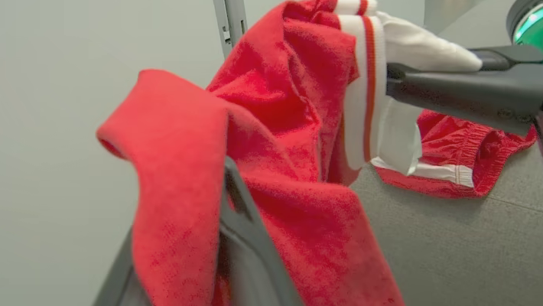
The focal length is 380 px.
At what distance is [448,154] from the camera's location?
17.41 inches

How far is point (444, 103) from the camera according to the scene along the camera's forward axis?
0.584ft

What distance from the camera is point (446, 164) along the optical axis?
0.441m

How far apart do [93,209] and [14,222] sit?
12.2 cm

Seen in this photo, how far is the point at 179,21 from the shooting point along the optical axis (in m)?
0.616

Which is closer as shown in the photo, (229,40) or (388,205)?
(388,205)

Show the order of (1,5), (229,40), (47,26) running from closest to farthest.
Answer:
(1,5), (47,26), (229,40)

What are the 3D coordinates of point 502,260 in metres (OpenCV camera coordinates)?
(0.235, 0.111, 0.443)

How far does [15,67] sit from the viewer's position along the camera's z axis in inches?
16.42

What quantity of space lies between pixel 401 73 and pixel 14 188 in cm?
49.2

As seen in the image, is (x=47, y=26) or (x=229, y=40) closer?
(x=47, y=26)

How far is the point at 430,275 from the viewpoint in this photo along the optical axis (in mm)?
497

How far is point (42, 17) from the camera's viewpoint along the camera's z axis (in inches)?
16.93

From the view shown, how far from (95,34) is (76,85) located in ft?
0.262

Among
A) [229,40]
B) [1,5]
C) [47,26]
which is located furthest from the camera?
[229,40]

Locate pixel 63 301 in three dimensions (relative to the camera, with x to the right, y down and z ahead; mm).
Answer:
(-330, 242, 546)

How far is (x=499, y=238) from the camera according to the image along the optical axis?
17.37 inches

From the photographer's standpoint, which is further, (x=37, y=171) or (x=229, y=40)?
(x=229, y=40)

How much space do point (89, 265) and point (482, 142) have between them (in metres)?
0.568

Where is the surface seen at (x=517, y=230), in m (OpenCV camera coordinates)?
(0.244, 0.078, 0.434)

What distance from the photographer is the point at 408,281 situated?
0.518 meters

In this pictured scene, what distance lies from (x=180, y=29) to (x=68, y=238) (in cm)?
39.3

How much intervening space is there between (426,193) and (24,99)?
50.6 centimetres
